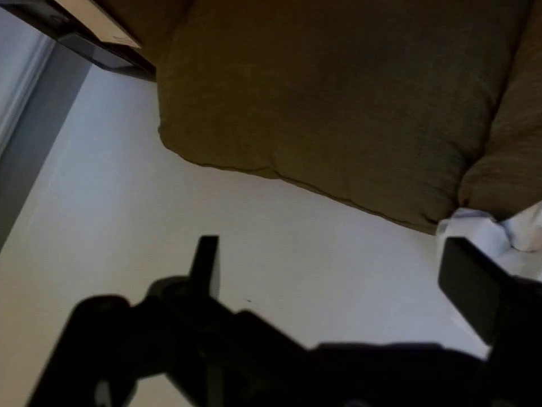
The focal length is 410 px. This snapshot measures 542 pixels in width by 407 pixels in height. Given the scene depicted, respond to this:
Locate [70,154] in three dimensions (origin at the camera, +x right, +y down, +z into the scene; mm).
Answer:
(-688, -168, 1390)

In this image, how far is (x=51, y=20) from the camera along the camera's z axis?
3.092 ft

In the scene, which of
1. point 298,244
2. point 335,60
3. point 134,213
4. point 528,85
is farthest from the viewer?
point 134,213

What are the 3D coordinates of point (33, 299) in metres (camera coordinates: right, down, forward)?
(-0.768, 0.310, 1.301)

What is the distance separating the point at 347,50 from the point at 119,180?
795mm

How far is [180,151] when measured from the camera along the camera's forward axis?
827 mm

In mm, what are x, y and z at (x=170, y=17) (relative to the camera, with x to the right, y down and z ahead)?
(-191, -350, 774)

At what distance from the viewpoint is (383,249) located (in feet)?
2.067

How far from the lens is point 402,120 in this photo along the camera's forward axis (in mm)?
522

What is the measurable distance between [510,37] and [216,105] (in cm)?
42.7

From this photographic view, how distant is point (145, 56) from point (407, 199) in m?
0.607

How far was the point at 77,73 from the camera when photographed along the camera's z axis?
169.0 centimetres

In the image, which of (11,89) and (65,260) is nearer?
(65,260)

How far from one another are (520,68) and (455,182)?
14.0 centimetres

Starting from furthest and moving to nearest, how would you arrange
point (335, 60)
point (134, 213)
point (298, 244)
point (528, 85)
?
1. point (134, 213)
2. point (298, 244)
3. point (335, 60)
4. point (528, 85)

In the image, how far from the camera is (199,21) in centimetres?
74.1

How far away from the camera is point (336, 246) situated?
676 mm

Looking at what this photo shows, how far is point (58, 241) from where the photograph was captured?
4.241 feet

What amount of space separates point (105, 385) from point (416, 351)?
68 mm

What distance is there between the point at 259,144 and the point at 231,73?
0.130 m

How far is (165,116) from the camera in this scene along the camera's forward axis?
82.7cm

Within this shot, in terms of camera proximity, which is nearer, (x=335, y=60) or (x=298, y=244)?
(x=335, y=60)

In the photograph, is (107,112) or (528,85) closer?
(528,85)
